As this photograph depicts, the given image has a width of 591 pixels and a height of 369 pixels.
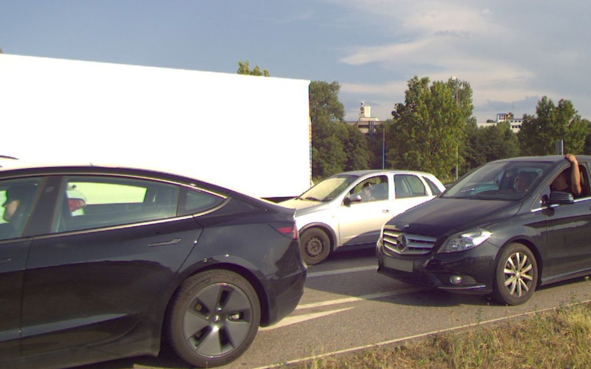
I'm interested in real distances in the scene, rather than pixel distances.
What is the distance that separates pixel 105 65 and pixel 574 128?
44599mm

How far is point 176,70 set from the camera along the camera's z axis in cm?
1057

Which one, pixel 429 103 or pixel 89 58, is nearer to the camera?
pixel 89 58

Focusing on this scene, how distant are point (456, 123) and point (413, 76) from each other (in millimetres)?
5173

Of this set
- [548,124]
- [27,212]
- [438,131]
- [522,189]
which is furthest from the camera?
[548,124]

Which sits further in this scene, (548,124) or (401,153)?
(548,124)

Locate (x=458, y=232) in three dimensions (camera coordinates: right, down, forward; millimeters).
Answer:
(1695, 474, 5296)

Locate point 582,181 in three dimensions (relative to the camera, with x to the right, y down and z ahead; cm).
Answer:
(355, -3, 615)

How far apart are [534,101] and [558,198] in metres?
47.9

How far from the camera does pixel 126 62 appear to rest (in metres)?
10.2

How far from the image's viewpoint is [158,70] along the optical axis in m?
10.5

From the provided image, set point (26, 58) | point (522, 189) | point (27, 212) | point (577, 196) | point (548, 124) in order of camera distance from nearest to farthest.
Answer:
point (27, 212) → point (577, 196) → point (522, 189) → point (26, 58) → point (548, 124)

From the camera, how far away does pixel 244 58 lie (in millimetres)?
34504

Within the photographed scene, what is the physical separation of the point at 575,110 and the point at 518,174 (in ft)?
151

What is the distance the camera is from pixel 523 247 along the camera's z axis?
5380 millimetres

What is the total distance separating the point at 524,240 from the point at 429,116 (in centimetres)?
3706

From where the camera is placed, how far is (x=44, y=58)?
380 inches

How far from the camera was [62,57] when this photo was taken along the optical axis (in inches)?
384

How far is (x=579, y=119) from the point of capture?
146 feet

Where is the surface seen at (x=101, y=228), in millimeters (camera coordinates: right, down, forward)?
(-1744, 369, 5027)

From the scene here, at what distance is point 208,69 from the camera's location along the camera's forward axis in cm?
1091

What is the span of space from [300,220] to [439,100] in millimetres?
37361

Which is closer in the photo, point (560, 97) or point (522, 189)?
point (522, 189)
